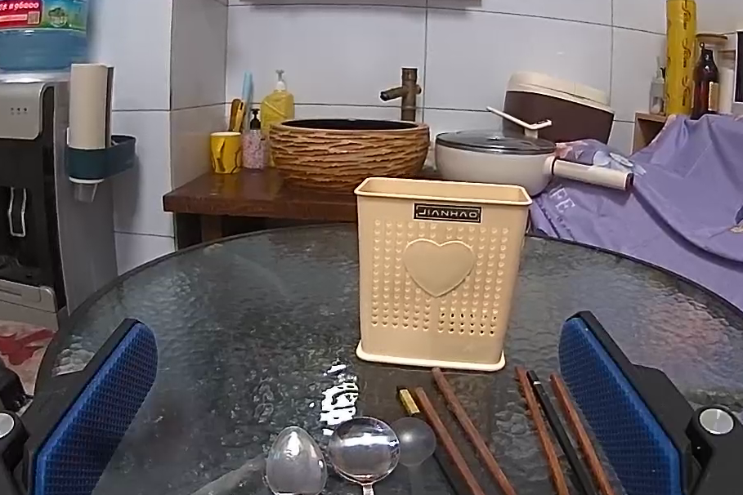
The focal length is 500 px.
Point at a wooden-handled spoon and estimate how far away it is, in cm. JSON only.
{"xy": [367, 476], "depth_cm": 27.2}
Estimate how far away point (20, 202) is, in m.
0.85
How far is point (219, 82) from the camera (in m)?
1.39
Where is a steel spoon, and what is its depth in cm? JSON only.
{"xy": [296, 475], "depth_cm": 26.1}
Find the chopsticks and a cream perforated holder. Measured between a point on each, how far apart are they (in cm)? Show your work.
Chopsticks: at (500, 476), depth ~ 26.9 cm
Cream perforated holder: at (440, 269), depth ~ 39.8 cm
Difference in the image plane ~ 11.8 cm
Depth difference = 39.8 - 26.9 = 12.9 cm
Distance = sqrt(difference in the image plane**2 + depth difference**2) = sqrt(11.8**2 + 12.9**2) = 17.5 cm
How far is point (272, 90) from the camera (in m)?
1.46
